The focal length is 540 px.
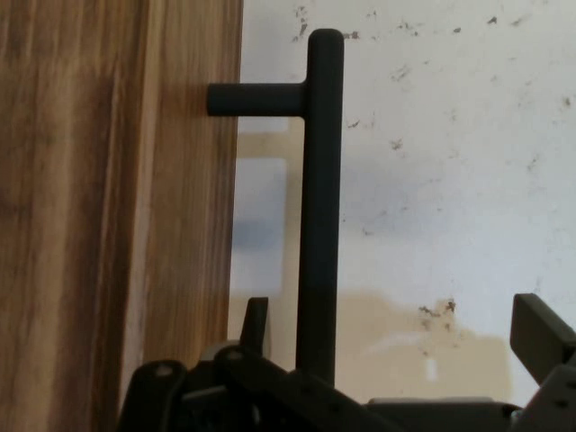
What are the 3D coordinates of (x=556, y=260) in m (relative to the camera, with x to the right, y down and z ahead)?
(0.128, 0.022, 0.262)

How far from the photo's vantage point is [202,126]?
0.726 ft

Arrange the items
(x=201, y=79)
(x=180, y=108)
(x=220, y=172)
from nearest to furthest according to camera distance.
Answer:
1. (x=180, y=108)
2. (x=201, y=79)
3. (x=220, y=172)

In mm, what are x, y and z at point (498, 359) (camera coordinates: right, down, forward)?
(99, 68, 260)

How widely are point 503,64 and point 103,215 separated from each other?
21.7 cm

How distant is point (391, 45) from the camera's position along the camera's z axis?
28.9 centimetres

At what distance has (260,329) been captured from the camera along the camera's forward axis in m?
0.153

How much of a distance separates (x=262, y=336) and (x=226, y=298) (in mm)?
131

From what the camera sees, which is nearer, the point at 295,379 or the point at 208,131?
the point at 295,379

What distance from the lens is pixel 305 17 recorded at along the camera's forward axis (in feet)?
0.977

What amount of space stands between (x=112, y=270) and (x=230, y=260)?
0.435 feet

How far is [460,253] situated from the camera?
269 millimetres

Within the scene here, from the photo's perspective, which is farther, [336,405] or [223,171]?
[223,171]

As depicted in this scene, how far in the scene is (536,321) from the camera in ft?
0.499

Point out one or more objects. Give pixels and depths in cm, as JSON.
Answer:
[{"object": "drawer handle", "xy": [319, 207], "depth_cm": 20.8}]

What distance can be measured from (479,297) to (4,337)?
0.672 ft

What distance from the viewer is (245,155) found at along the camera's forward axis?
293 mm

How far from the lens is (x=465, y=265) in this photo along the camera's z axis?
268 mm
